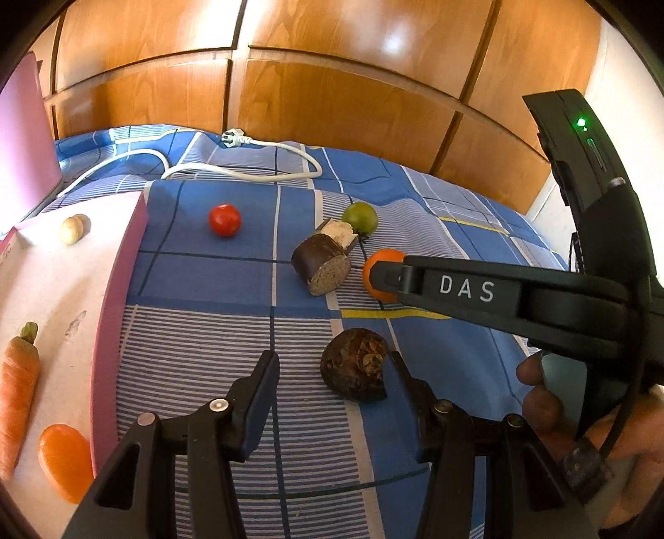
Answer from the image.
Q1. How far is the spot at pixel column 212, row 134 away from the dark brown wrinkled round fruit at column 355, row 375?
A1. Best guess: 0.392 m.

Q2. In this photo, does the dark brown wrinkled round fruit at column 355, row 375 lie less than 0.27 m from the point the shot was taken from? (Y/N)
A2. Y

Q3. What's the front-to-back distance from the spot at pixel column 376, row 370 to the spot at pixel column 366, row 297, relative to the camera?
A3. By about 0.063 m.

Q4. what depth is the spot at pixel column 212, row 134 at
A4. Looks like 0.311 m.

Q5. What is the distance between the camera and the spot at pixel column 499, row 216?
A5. Approximately 0.401 m.

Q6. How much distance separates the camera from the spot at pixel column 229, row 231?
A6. I'd say 0.187 m.

